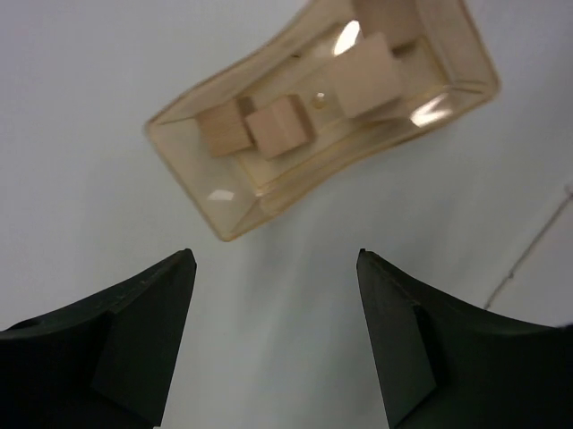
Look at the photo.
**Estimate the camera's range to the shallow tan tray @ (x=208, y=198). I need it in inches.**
10.7 in.

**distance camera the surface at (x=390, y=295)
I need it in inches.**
4.0 in.

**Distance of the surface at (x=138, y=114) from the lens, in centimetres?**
25.9 cm.

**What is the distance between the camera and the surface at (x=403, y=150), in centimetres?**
22.9 cm.

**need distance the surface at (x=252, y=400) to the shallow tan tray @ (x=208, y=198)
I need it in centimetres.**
20.9 cm.

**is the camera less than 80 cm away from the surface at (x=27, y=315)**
Yes.

